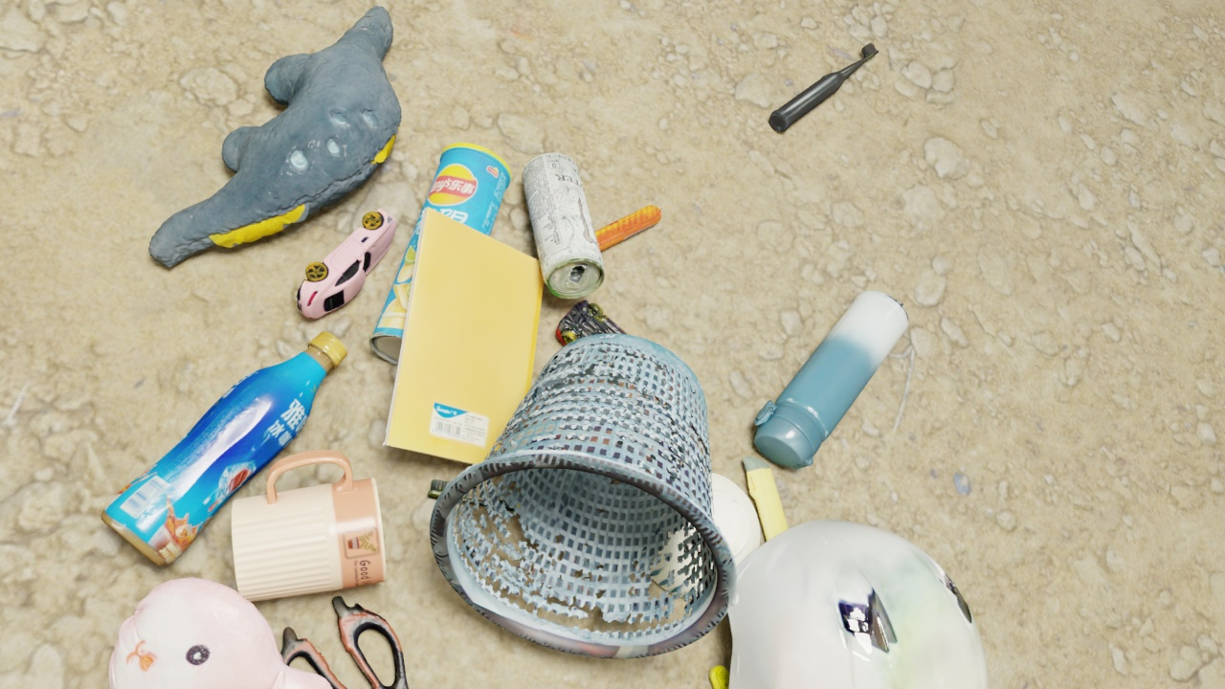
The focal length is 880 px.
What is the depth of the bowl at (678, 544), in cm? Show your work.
Edges: (746, 493), (672, 594)
Actual size parallel to the image plane ≈ 11.2 cm
Size in the image = √((746 - 672)² + (594 - 493)²) = 125 px
Distance = focal length × actual size / size in the image = 880 × 11.2 / 125 = 78.8 cm
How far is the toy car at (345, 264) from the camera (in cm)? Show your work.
Edges: (297, 308), (396, 223)
Actual size parallel to the image plane ≈ 11.6 cm
Size in the image = √((396 - 297)² + (308 - 223)²) = 130 px
Distance = focal length × actual size / size in the image = 880 × 11.6 / 130 = 78.5 cm
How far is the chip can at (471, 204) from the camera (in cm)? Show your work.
Edges: (480, 146), (396, 364)
Actual size parallel to the image plane ≈ 21.5 cm
Size in the image = √((480 - 396)² + (364 - 146)²) = 234 px
Distance = focal length × actual size / size in the image = 880 × 21.5 / 234 = 80.9 cm
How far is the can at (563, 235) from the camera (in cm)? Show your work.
Edges: (545, 153), (580, 299)
Actual size parallel to the image plane ≈ 14.4 cm
Size in the image = √((580 - 545)² + (299 - 153)²) = 150 px
Distance = focal length × actual size / size in the image = 880 × 14.4 / 150 = 84.5 cm
